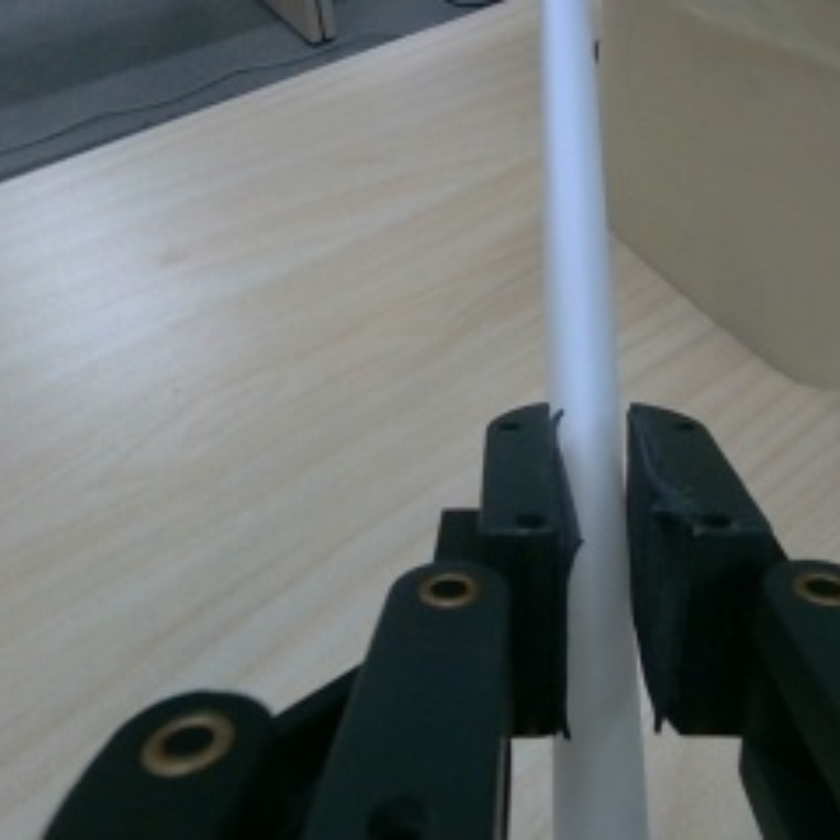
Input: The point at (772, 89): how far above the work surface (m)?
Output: 0.092 meters
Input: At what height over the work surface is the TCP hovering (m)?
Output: 0.110 meters
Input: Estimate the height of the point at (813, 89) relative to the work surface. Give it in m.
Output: 0.099 meters
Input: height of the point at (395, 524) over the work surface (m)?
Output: 0.000 meters
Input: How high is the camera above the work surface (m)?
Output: 0.206 meters
